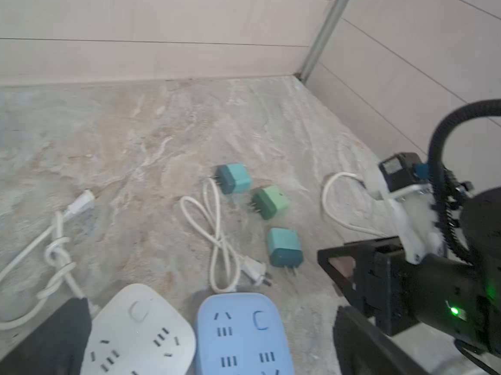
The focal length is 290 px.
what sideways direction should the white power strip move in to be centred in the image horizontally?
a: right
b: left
a
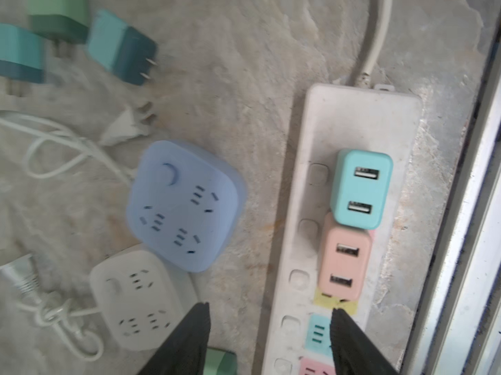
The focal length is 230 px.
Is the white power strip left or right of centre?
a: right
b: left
a
